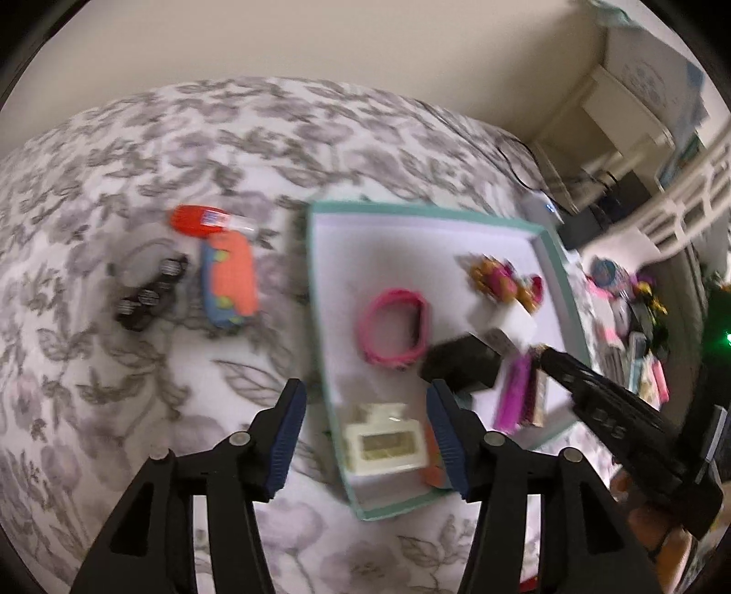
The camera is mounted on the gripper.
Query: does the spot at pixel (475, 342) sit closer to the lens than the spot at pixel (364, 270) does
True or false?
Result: true
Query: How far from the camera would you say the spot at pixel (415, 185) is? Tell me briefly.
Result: Maybe 28.0 centimeters.
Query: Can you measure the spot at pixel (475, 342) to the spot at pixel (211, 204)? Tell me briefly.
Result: Straight line: 24.5 centimeters.
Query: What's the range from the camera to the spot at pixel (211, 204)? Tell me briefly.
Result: Its depth is about 21.1 centimeters.
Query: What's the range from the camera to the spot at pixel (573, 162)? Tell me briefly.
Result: 51.1 centimeters from the camera.
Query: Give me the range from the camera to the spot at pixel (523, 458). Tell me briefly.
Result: Somewhere near 6.4 centimeters.
